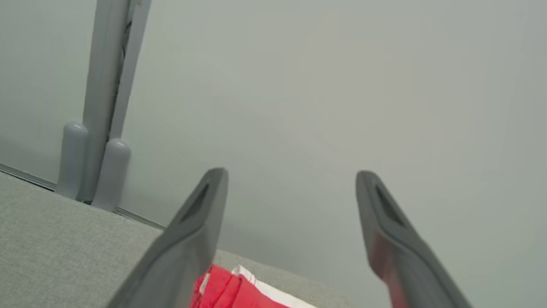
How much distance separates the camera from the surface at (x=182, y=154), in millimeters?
Roughly 576 millimeters from the viewpoint.
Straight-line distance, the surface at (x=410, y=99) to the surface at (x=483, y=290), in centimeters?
52.0 centimeters or so.
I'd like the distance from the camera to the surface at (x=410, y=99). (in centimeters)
47.8 centimeters or so.
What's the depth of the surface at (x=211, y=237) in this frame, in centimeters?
Maybe 8.9 centimeters.
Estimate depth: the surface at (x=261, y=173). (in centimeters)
The depth is 58.0 centimeters.
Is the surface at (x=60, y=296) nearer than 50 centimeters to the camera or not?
Yes.
